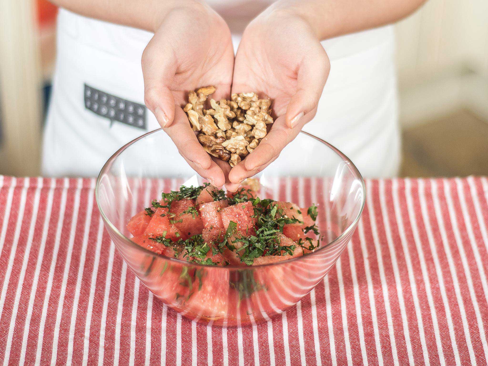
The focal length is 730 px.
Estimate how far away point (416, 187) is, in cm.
82.1
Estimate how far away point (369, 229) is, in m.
0.772
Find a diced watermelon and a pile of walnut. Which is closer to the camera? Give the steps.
Diced watermelon: at (280, 257), depth ≈ 60.7 cm
Pile of walnut: at (228, 123), depth ≈ 74.0 cm
Compare the depths: 60.7 < 74.0
Closer: diced watermelon
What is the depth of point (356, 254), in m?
0.738
